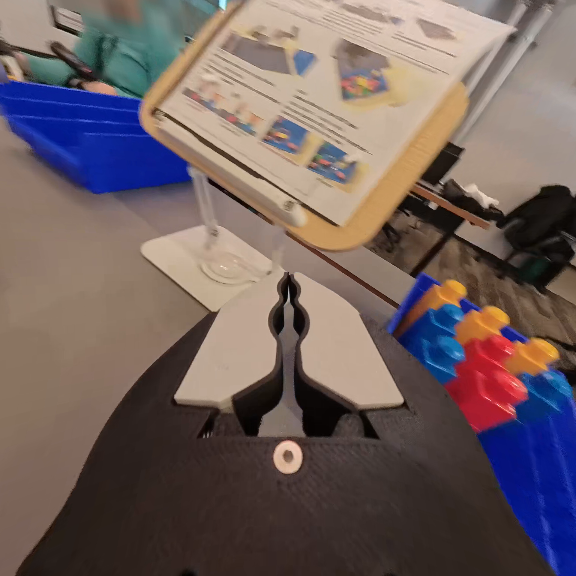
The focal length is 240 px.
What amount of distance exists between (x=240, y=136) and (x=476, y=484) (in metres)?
0.325

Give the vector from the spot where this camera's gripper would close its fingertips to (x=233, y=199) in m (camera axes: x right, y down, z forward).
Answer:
(-0.141, -0.222, 0.478)

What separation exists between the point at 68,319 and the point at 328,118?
354 mm

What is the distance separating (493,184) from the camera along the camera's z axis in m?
3.448

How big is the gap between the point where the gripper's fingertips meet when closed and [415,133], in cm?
21.8

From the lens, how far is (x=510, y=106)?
307.0 centimetres

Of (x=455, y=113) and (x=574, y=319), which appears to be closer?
(x=455, y=113)

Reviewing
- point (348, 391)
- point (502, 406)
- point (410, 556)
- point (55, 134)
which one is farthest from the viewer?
point (55, 134)

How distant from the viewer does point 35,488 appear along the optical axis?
0.171 m

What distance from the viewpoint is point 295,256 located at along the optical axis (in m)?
0.503

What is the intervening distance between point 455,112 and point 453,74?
0.145 ft

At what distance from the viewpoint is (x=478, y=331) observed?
1.052ft

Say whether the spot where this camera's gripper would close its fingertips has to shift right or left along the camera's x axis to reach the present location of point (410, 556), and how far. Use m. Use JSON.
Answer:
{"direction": "right", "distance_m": 0.019}

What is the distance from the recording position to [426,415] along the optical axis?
0.062 meters

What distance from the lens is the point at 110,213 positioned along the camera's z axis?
1.335ft

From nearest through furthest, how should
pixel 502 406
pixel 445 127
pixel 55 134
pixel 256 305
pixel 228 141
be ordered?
pixel 256 305, pixel 502 406, pixel 445 127, pixel 228 141, pixel 55 134

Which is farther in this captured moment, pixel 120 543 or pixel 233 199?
pixel 233 199

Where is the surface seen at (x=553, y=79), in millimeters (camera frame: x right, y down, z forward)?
(3106, -2436, 2829)

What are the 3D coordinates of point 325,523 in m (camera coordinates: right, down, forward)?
(0.006, 0.041, 0.042)

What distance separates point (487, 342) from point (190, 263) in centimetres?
40.2

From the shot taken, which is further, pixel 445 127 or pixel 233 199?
pixel 233 199

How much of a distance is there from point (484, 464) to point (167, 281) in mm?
363

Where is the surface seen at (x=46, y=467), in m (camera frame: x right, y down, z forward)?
(-0.179, 0.133, 0.179)

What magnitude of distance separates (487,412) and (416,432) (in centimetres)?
24.1

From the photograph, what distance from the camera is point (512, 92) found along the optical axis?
3.013 meters

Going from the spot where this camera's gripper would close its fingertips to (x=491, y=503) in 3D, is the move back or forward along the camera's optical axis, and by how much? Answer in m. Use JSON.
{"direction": "back", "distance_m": 0.097}

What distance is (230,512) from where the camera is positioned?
0.043 meters
